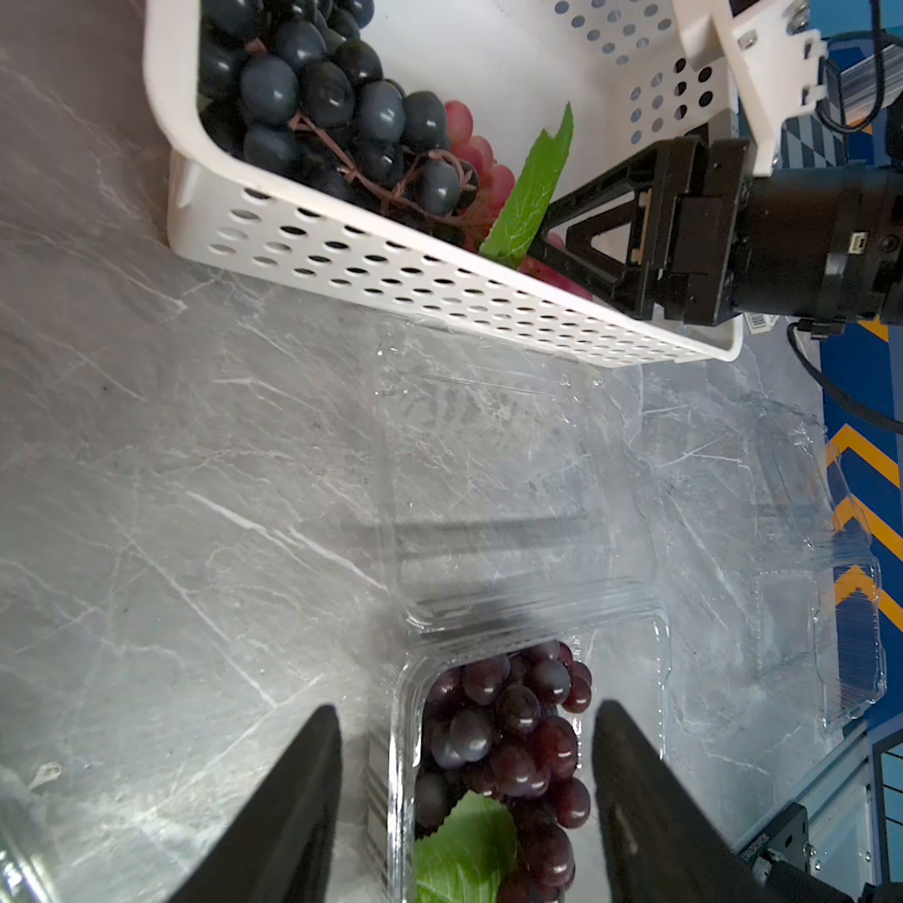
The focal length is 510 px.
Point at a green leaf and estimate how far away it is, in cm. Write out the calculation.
Pixel: (465, 860)
Opposite edges: (415, 847), (515, 847)
Apparent size = 515 − 415 = 100 px
True size ≈ 4.0 cm
Depth = focal length × true size ÷ apparent size = 510 × 4.0 ÷ 100 = 20.4 cm
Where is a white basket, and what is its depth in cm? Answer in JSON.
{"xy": [510, 58], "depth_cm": 30.4}
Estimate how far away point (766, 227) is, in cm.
20.7
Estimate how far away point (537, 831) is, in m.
0.201
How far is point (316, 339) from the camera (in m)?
0.223
